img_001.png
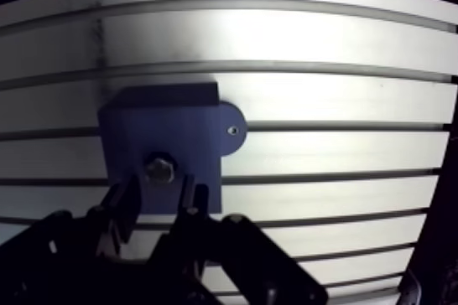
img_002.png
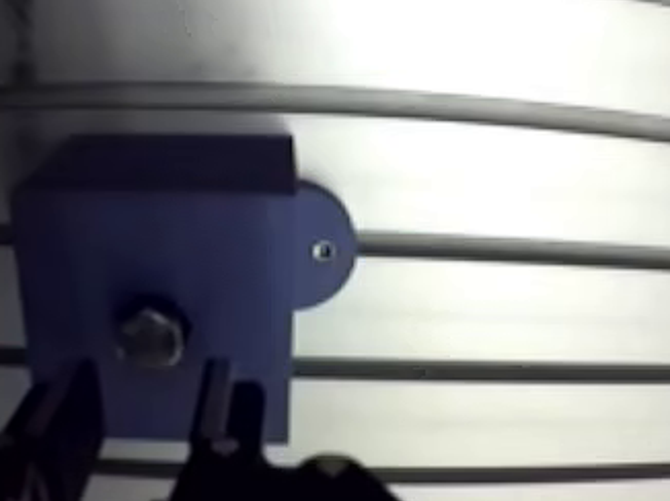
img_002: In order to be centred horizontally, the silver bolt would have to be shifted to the right.
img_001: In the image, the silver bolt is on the left.
